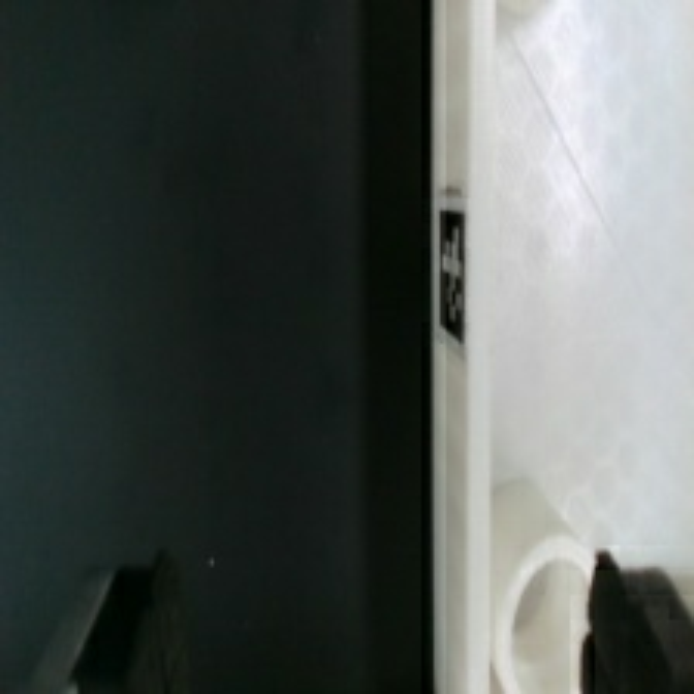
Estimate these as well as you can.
Prompt: Measure the straight-line distance from point x=230, y=364 to point x=509, y=193.
A) 2.9 cm
B) 8.7 cm
C) 4.2 cm
D) 6.0 cm
Response: B

Prompt: the camera and point x=509, y=193 less than 35 cm apart?
A) No
B) Yes
Response: B

Prompt: Is the gap between the camera and point x=506, y=292 smaller than 7 cm?
A) Yes
B) No
Response: B

